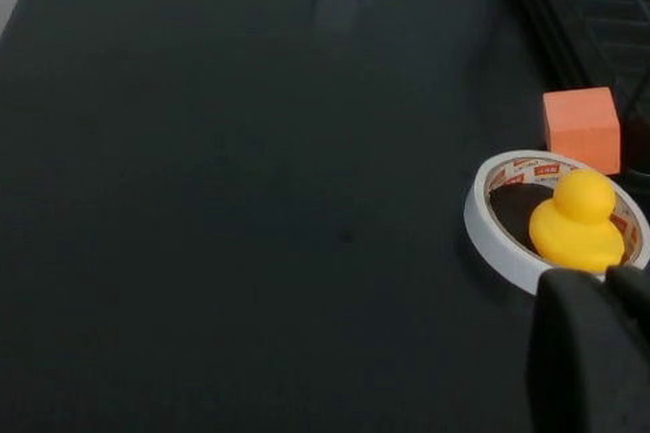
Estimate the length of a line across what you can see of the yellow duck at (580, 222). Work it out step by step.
Real size ≈ 4.2 cm
Edges: (529, 232), (608, 218)
Size in the image = √((608 − 529)² + (232 − 218)²) = 80 px
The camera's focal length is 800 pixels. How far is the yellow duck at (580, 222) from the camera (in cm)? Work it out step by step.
Depth = focal length × real size ÷ size in the image = 800 × 4.2 ÷ 80 = 42.0 cm
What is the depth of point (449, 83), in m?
0.552
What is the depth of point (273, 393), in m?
0.343
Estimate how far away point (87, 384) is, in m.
0.332
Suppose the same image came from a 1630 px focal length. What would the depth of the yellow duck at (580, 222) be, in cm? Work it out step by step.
Depth = focal length × real size ÷ size in the image = 1630 × 4.2 ÷ 80 = 85.6 cm
